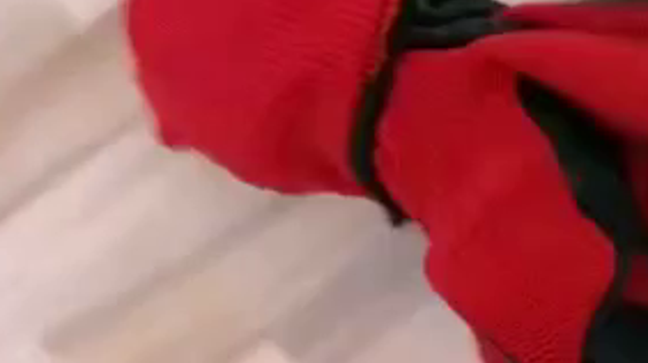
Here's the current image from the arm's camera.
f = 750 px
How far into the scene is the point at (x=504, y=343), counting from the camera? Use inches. Approximately 3.7 in.
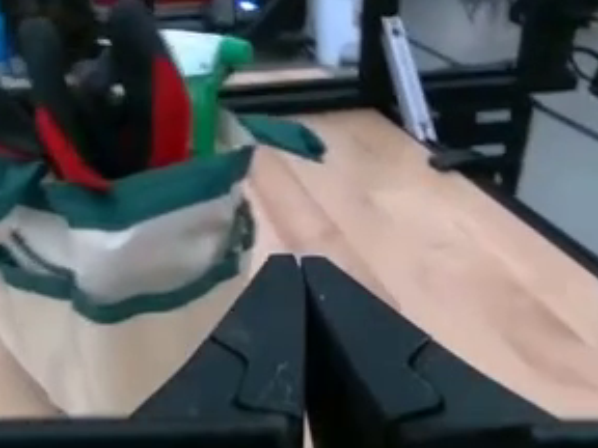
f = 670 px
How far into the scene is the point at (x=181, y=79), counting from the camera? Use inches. Approximately 10.9 in.
